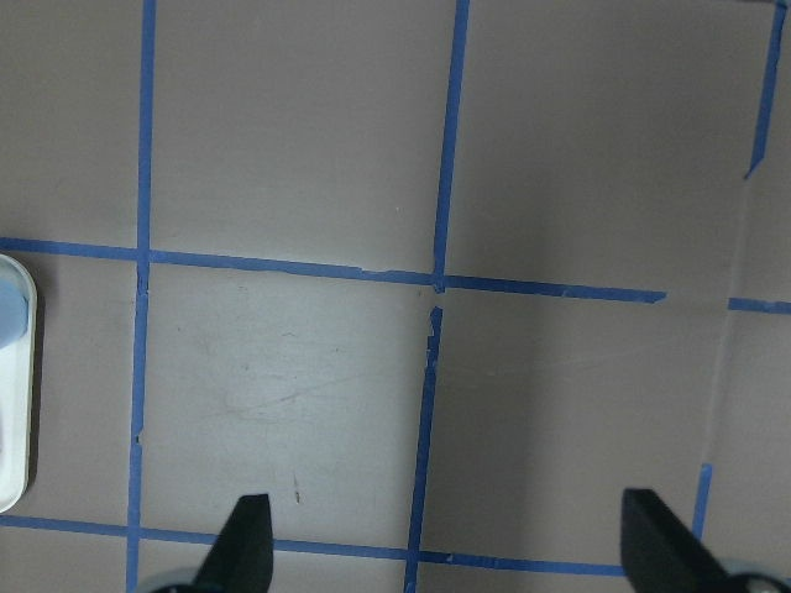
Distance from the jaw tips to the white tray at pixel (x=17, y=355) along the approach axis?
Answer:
Around 30.0 centimetres to go.
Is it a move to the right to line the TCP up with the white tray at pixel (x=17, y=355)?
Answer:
No.
